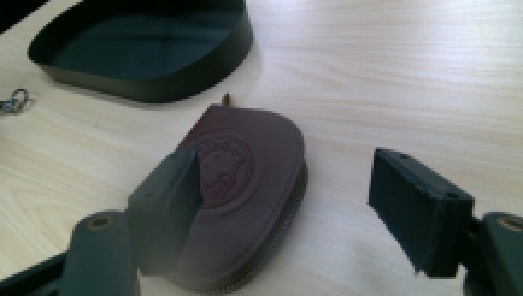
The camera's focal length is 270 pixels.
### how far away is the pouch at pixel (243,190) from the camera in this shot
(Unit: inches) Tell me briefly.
The pouch at pixel (243,190) sits about 5.6 inches away.

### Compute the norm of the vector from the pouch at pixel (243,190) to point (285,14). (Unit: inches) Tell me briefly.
About 8.6 inches, straight-line.

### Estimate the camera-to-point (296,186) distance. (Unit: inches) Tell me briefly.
I'd estimate 5.6 inches.

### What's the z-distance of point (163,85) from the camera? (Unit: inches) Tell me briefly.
Looks like 8.8 inches.

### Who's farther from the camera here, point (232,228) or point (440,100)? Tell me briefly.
Point (440,100) is the more distant one.

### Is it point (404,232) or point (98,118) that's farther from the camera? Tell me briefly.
Point (98,118) is further.

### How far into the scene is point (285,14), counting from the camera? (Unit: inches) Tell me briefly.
About 11.1 inches from the camera.

